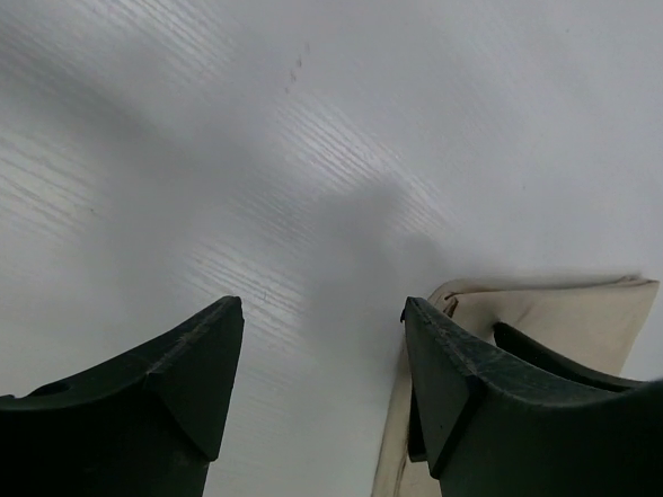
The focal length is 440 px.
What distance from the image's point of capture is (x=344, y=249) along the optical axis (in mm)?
273

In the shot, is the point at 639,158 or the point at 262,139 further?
the point at 639,158

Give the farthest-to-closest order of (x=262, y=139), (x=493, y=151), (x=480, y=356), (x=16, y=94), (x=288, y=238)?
1. (x=493, y=151)
2. (x=288, y=238)
3. (x=262, y=139)
4. (x=16, y=94)
5. (x=480, y=356)

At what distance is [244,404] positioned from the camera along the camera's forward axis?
289 millimetres

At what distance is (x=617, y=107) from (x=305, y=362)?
11.27 inches

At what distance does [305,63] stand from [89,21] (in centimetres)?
9.5

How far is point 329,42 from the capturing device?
22.4cm

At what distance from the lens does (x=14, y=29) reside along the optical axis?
179mm

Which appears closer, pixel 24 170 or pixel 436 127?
pixel 24 170

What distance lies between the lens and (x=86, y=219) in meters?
0.214

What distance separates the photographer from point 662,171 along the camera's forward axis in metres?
0.357

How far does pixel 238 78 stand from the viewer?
0.215 m

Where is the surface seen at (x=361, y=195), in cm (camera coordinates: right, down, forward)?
(1.8, -3.1, 26.3)

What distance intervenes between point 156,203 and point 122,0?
0.293ft

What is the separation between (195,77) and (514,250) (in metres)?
0.249

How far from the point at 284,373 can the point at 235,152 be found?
14.8 centimetres

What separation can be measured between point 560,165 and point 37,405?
335 millimetres

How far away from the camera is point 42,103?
0.626 ft

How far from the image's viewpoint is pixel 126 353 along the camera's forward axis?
9.7 cm

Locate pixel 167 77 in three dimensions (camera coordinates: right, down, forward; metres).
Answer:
(-0.075, -0.079, 0.204)

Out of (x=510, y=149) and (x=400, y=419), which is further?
(x=400, y=419)

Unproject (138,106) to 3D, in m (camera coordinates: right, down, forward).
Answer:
(-0.089, -0.065, 0.204)

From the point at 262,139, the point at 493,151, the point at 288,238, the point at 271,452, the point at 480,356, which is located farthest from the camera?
the point at 271,452
